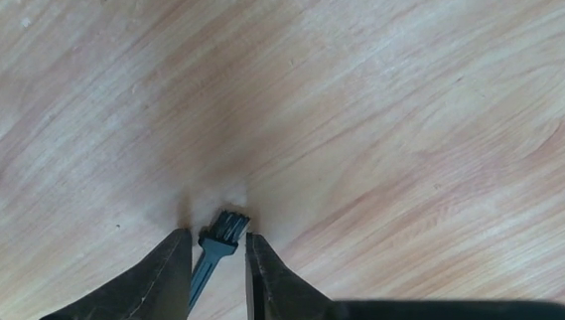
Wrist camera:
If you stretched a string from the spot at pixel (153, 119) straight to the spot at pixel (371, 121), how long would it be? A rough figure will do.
around 0.06 meters
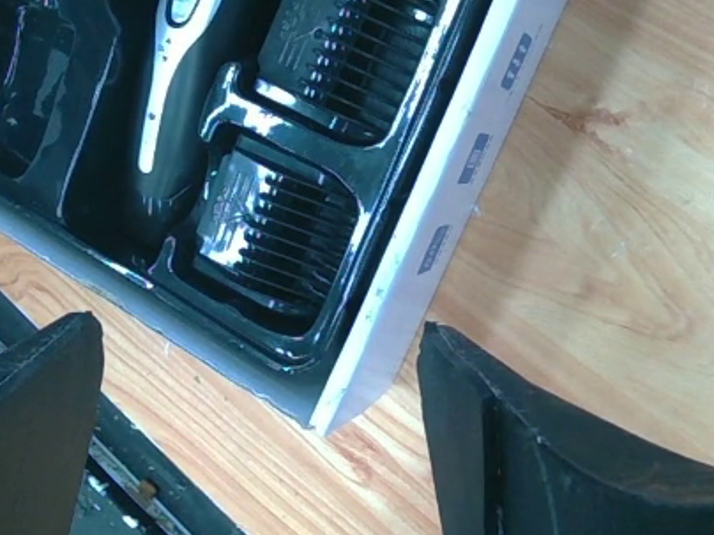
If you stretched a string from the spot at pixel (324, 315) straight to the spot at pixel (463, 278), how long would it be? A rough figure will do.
around 0.06 meters
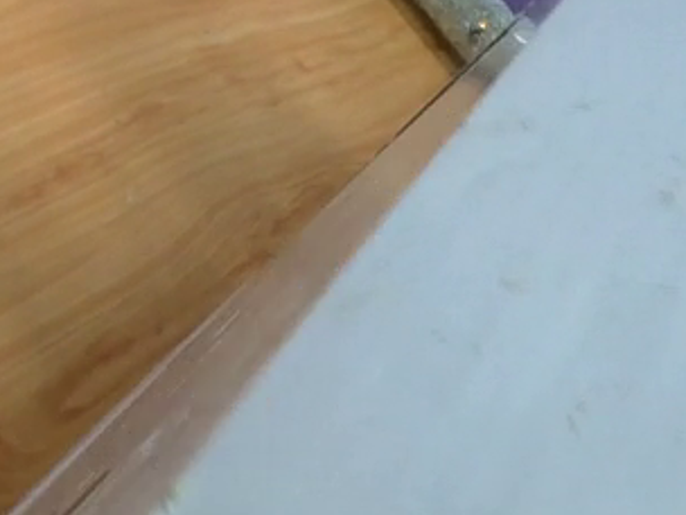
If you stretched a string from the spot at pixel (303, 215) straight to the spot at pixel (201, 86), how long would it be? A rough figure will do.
around 0.08 meters
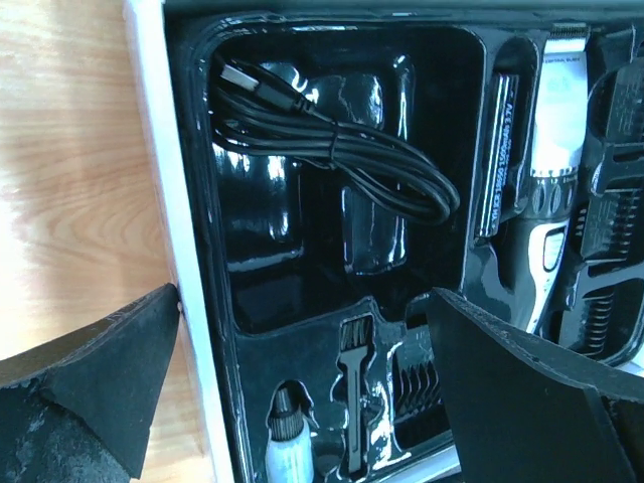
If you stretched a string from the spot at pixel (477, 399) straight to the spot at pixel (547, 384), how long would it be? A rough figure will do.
around 0.03 meters
